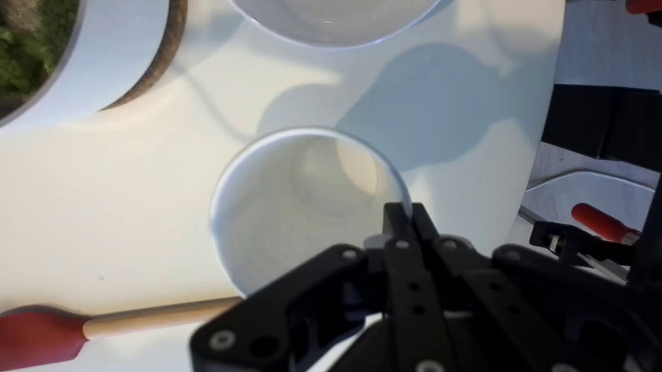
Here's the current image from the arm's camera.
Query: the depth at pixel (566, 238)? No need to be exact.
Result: 32 centimeters.
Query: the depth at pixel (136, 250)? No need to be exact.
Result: 34 centimeters.
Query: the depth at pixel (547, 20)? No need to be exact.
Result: 29 centimeters.
